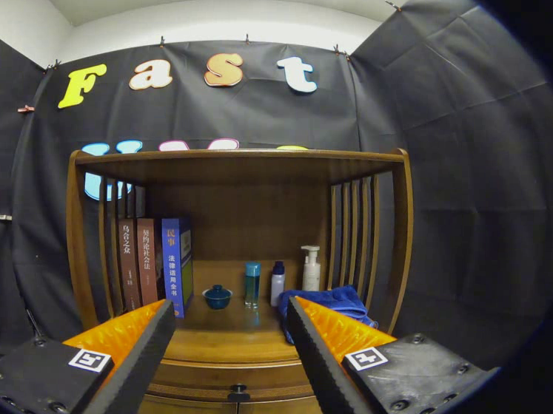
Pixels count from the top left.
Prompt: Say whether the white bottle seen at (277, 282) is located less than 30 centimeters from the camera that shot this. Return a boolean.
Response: false

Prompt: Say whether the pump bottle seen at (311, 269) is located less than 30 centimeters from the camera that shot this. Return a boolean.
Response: false

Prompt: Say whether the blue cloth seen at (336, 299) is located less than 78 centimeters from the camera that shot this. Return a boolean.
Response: true

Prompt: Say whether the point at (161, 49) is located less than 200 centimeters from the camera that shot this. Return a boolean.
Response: true

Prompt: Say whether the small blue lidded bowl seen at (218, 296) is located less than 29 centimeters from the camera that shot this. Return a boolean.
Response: false

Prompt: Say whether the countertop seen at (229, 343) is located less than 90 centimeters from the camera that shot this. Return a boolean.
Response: true

